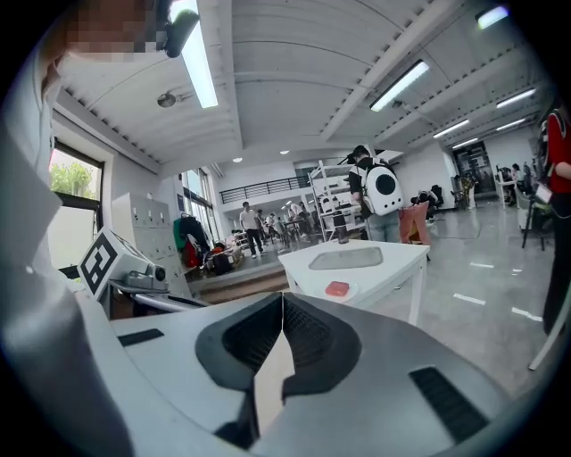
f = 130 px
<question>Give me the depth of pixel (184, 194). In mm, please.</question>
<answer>3505 mm or so.</answer>
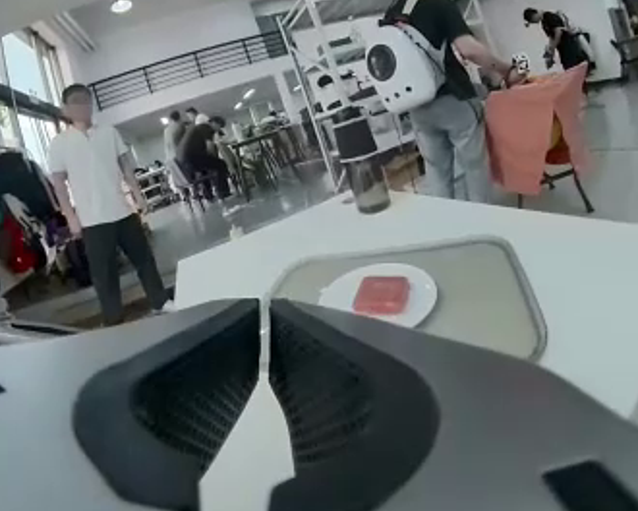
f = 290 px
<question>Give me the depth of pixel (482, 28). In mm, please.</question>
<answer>2332 mm or so.</answer>
